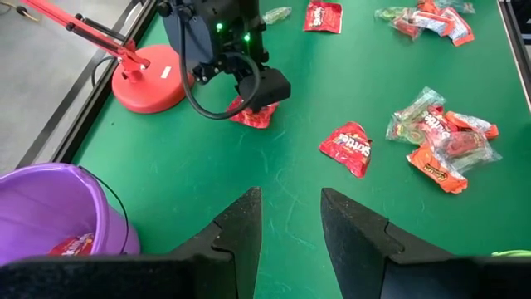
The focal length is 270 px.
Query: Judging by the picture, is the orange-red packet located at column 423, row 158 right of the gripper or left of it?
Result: right
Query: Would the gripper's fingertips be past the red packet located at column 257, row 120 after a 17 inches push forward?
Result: Yep
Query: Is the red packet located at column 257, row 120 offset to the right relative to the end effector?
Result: Nope
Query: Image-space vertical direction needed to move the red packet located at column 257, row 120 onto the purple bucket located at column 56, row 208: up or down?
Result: down
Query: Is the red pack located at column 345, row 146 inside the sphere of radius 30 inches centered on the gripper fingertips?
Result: Yep
